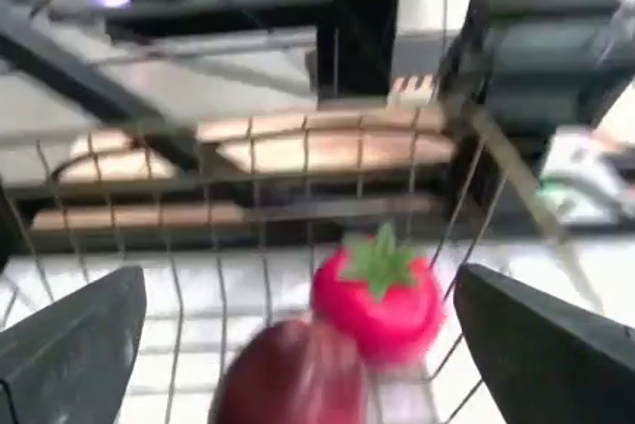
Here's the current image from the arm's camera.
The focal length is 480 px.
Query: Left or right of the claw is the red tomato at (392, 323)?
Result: Looks like right.
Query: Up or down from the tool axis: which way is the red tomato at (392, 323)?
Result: It's down.
